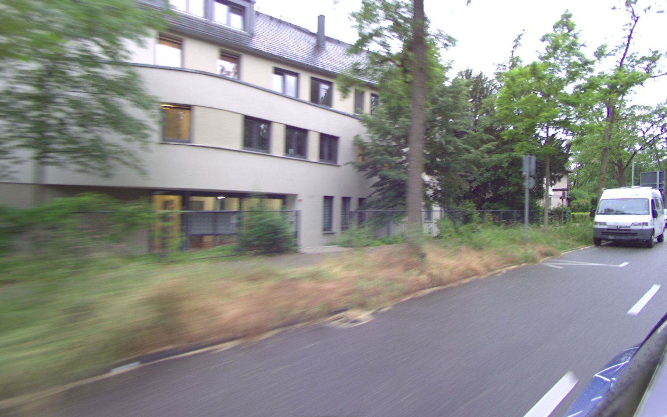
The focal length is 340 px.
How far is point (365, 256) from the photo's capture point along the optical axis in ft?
28.2

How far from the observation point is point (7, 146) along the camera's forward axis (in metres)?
9.21

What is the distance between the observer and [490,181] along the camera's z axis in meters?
27.6

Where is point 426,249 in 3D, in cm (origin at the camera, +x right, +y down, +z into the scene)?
(236, 105, 833)

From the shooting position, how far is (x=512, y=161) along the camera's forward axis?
77.7 feet

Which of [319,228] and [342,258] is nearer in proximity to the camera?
[342,258]

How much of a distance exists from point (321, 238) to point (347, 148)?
4566mm

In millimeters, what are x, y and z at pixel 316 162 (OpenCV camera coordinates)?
(-579, -1846, 15880)

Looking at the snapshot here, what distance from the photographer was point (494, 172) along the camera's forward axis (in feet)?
80.5

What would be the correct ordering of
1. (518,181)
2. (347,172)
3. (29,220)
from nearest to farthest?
1. (29,220)
2. (347,172)
3. (518,181)

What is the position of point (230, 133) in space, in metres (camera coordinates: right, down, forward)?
(-3.68, -2.53, 12.83)

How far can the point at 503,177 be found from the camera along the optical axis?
2379 cm

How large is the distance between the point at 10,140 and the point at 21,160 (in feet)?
3.08

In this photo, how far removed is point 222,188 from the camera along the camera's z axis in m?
12.7

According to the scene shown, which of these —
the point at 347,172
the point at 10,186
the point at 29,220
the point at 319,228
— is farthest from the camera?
the point at 347,172

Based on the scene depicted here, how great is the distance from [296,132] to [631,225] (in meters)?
15.1

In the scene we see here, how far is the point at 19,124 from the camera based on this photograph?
814cm

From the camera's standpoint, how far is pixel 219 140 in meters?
12.6

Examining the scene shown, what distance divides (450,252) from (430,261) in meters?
1.82

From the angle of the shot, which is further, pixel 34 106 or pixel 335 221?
pixel 335 221

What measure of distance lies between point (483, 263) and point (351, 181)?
9691 mm

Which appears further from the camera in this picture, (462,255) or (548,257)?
(548,257)

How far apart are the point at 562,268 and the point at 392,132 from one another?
25.7 ft
